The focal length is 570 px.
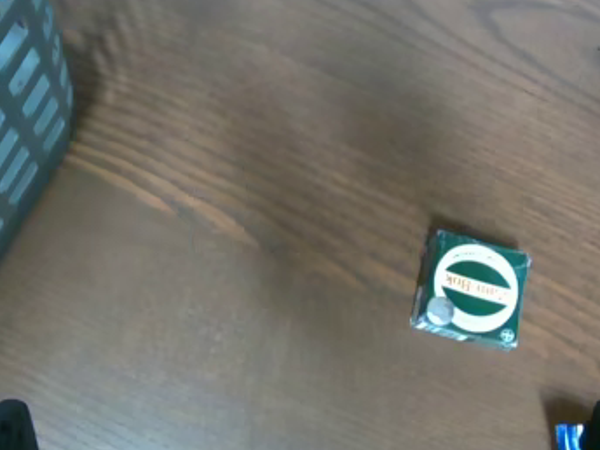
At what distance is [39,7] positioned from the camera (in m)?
0.26

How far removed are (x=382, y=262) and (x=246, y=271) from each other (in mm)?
91

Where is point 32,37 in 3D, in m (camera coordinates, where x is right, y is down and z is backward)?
(-0.122, -0.086, -0.260)

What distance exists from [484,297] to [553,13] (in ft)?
0.86

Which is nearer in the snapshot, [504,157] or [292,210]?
[292,210]

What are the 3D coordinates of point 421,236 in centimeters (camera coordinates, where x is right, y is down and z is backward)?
(8.4, 0.8, -39.1)

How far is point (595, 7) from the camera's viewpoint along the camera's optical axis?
18.44 inches

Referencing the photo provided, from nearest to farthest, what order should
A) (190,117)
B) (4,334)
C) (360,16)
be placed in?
(4,334) → (190,117) → (360,16)

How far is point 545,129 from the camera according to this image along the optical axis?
428 mm

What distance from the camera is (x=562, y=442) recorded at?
1.172 feet

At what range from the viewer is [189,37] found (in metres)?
0.42

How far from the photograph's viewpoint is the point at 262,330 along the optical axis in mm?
361

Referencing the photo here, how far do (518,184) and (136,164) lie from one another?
27.1cm

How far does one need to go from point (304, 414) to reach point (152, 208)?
6.51 inches

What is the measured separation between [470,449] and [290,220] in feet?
0.61

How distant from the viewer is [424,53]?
1.435 feet

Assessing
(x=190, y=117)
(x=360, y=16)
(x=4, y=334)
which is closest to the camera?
(x=4, y=334)

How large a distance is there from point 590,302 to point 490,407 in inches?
4.14

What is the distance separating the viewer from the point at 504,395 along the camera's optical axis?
36.4 cm

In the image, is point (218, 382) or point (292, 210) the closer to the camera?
point (218, 382)

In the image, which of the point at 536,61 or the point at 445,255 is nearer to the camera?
the point at 445,255

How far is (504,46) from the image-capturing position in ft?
1.47

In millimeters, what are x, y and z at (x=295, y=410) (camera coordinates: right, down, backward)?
(-3, 115, -348)
